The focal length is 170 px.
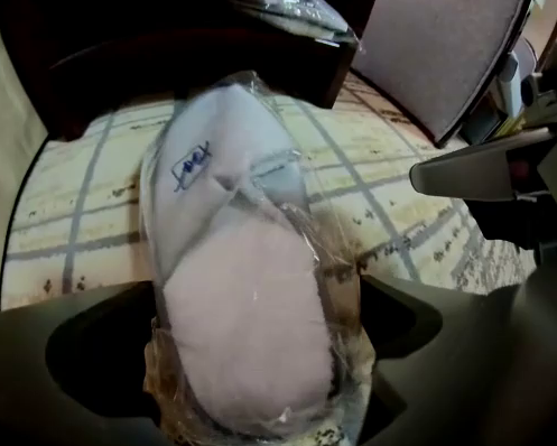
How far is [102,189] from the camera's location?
0.413 ft

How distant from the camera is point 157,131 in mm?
173

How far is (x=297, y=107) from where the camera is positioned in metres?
0.26

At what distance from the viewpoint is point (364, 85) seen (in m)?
0.45

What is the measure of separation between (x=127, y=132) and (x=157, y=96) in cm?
10.9

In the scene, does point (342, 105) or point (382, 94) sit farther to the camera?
point (382, 94)

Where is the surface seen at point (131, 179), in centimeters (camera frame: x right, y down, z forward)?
(-15.7, -4.2, 13.9)

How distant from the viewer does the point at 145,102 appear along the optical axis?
19.4cm

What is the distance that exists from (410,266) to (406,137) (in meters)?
0.33

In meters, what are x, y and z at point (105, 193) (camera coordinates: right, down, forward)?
(-0.182, -0.025, 0.126)

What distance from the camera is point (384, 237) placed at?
7.06 inches

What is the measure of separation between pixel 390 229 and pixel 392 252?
0.03 metres

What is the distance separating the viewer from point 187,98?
0.22m

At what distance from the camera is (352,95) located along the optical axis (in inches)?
14.26

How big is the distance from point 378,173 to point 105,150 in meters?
0.38

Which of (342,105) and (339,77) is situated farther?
(342,105)

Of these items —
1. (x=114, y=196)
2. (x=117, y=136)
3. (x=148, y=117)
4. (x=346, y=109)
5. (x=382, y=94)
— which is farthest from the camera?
(x=382, y=94)
